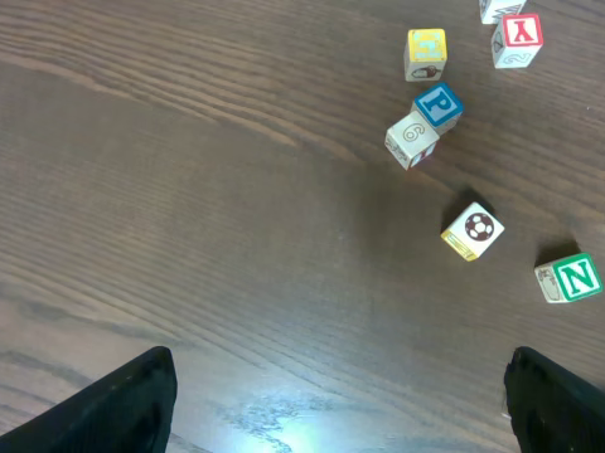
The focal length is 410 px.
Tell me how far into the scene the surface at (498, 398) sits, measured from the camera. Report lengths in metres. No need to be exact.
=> 0.29
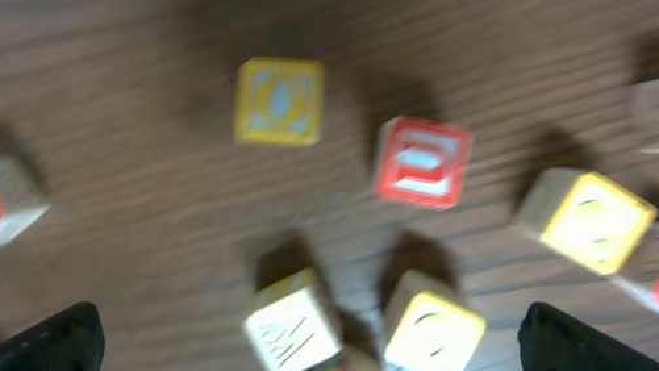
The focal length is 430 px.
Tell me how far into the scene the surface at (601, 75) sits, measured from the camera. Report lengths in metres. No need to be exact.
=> 0.19
